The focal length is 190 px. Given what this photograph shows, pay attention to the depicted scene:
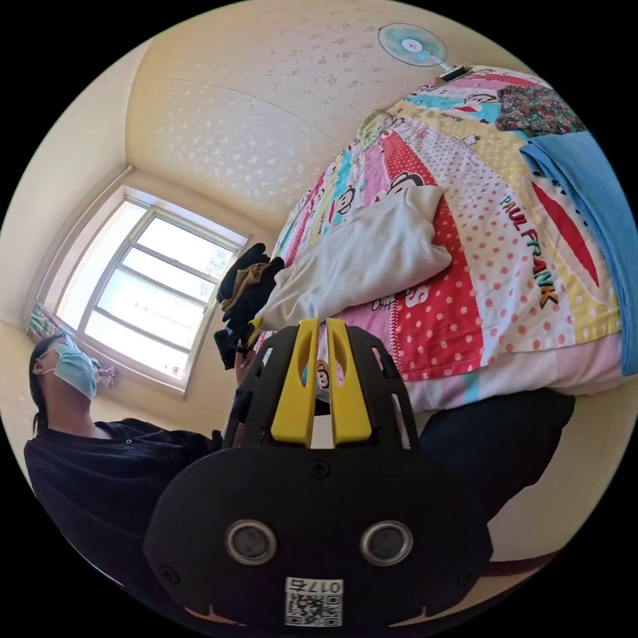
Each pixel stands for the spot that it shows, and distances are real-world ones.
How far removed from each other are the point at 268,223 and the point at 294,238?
1.326 metres

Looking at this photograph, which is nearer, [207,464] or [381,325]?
[207,464]

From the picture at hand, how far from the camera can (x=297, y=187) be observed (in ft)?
5.144

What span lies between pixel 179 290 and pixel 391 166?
7.137 ft

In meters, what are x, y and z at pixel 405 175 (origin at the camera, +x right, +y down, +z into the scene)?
(0.224, -0.390, 0.357)

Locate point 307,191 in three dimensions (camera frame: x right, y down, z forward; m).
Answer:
(-0.112, -1.353, 1.577)

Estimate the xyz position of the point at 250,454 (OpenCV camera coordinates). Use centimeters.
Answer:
(-2.1, 3.9, 4.7)

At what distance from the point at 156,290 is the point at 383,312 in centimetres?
230.7

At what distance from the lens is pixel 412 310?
0.733 ft

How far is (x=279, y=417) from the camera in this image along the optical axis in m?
0.064

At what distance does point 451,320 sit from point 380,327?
10.2 cm

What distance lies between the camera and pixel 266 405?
68 mm

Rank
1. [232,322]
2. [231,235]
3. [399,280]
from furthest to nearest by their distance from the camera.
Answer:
[231,235] > [232,322] > [399,280]

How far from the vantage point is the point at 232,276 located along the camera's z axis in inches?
31.12

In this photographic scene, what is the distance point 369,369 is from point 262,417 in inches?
1.99

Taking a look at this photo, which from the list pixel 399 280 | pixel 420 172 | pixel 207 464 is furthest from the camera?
pixel 420 172

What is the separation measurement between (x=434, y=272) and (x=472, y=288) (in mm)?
50

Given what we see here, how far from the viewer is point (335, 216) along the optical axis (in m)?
0.662

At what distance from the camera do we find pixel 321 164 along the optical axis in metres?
1.297

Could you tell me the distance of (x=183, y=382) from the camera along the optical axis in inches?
59.31

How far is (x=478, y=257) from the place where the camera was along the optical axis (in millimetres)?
162

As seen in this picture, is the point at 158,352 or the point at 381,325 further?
the point at 158,352
